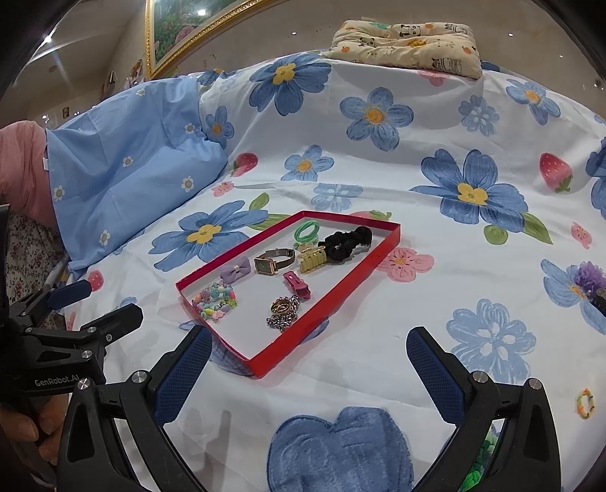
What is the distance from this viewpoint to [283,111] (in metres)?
0.57

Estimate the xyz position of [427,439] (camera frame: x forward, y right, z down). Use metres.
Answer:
(0.109, 0.082, 0.124)

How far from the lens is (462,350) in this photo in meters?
0.17

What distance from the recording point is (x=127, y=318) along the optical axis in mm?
121

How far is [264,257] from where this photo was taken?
0.34m

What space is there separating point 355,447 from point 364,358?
86 mm

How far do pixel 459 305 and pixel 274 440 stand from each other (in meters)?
0.22

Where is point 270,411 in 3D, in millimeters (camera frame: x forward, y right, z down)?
(140, -27, 109)

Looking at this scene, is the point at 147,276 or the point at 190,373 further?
the point at 147,276

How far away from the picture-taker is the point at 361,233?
12.94 inches

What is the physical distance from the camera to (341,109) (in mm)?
501

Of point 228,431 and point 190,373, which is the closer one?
point 190,373

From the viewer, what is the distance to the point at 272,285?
31.0 cm

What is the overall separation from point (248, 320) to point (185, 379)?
18.4 cm

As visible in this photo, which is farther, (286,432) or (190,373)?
(286,432)

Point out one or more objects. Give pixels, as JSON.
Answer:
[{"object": "gold-framed painting", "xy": [177, 34]}]

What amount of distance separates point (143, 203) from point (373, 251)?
65.0 cm

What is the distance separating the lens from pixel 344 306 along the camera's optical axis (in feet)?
0.82
